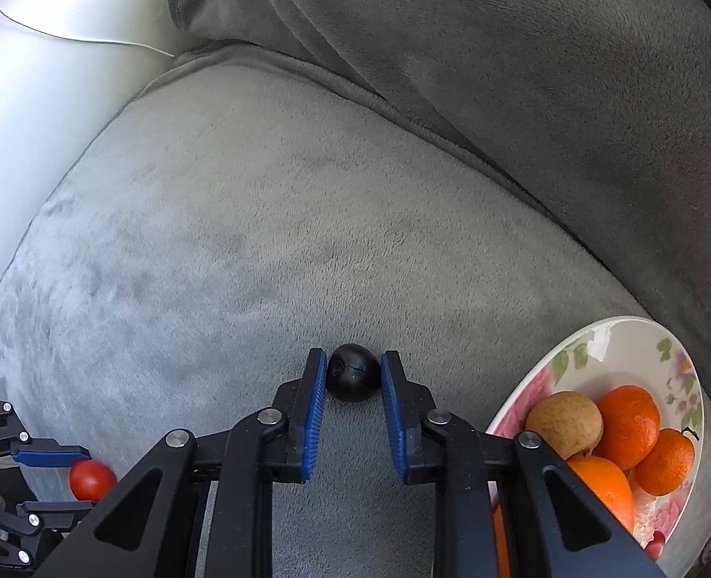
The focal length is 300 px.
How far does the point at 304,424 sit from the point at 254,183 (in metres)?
0.14

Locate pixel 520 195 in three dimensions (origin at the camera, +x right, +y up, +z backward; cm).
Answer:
(9.8, 5.5, -15.5)

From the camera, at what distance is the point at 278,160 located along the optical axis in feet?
0.57

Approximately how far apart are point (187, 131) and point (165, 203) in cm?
7.4

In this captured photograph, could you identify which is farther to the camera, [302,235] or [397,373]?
[302,235]

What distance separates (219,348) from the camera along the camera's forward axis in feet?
0.45

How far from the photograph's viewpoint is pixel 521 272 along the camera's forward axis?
14.0cm

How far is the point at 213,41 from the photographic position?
0.724ft

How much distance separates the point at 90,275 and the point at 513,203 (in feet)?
0.95

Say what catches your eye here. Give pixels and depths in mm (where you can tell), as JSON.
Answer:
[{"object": "white armrest", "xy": [29, 120]}, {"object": "brown fruit", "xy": [564, 423], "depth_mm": 78}, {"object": "tomato", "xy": [93, 479]}, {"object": "grey back cushion", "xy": [520, 80], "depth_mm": 94}, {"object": "floral plate", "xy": [609, 338]}, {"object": "small dark round fruit", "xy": [353, 379], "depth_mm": 119}]

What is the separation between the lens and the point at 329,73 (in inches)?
7.58

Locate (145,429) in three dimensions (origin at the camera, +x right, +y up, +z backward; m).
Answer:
(-0.115, -0.078, -0.124)

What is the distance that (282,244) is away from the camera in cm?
15.4

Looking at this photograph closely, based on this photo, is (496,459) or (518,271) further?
(518,271)

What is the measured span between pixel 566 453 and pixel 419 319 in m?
0.09

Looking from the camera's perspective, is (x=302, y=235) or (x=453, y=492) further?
(x=302, y=235)

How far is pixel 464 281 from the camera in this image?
0.14m

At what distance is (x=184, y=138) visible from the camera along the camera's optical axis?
0.19 metres
